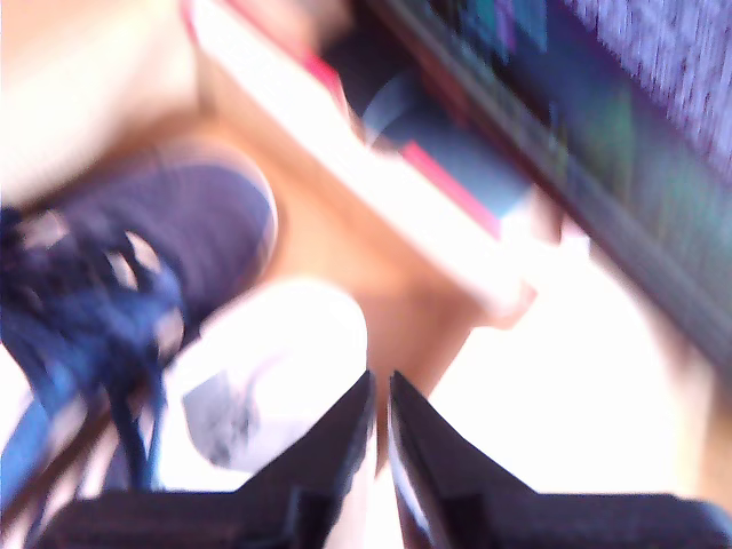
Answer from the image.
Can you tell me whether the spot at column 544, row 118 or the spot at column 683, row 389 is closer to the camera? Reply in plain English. Of the spot at column 544, row 118 and the spot at column 683, row 389, the lower depth value goes to the spot at column 544, row 118.
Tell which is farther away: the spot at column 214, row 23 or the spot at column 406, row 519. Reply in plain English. Of the spot at column 214, row 23 and the spot at column 406, row 519, the one with the larger depth is the spot at column 214, row 23.
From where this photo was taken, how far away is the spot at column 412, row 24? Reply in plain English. From the viewpoint of this photo, the spot at column 412, row 24 is 22.5 cm away.
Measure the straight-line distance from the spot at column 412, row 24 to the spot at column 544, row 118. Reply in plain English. The estimated distance from the spot at column 544, row 118 to the spot at column 412, row 24 is 7.0 cm.
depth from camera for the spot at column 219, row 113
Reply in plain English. The distance between the lens and the spot at column 219, row 113 is 29.6 cm.
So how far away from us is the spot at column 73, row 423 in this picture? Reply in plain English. The camera sees the spot at column 73, row 423 at a depth of 25.7 cm.
